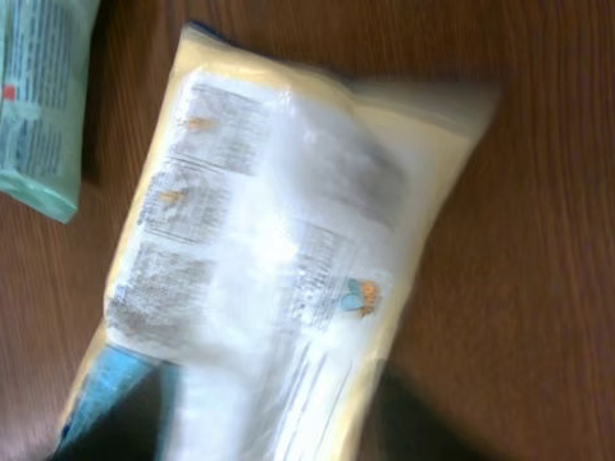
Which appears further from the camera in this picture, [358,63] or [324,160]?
[358,63]

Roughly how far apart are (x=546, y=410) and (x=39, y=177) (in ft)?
0.871

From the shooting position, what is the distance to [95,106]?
18.7cm

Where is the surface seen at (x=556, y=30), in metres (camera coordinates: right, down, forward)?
(0.125, -0.101, 0.220)

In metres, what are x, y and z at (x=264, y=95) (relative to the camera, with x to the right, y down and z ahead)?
(-0.018, -0.057, 0.174)

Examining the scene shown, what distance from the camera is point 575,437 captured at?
0.739ft

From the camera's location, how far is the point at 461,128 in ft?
0.699

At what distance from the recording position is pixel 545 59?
21.9 centimetres

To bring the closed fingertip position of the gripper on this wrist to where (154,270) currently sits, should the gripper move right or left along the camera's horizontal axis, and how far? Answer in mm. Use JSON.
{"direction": "left", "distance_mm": 55}

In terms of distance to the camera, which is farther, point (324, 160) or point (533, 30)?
point (533, 30)

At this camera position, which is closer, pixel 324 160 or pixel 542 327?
pixel 324 160

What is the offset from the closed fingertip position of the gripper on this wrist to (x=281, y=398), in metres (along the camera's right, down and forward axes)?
(-0.002, 0.038, 0.085)

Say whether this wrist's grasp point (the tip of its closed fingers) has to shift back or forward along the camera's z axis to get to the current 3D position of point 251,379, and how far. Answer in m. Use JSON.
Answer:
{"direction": "forward", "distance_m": 0.082}

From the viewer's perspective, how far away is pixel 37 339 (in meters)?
0.186

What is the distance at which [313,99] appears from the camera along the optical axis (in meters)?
0.180

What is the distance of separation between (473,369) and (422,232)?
2.95 inches

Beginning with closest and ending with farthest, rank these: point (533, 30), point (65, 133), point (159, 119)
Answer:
1. point (65, 133)
2. point (159, 119)
3. point (533, 30)

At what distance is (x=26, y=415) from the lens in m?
0.185

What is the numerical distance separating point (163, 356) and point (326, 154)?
0.110 meters

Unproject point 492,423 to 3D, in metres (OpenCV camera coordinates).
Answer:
(0.093, 0.097, 0.219)

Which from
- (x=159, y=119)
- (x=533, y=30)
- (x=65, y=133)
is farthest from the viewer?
(x=533, y=30)

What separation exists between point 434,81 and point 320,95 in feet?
0.212

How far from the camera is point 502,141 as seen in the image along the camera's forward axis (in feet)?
0.712

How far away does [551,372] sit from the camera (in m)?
0.223

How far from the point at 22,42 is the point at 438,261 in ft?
0.680

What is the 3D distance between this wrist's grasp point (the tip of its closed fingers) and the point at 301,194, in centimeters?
9.1

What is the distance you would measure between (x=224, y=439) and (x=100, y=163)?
138 mm
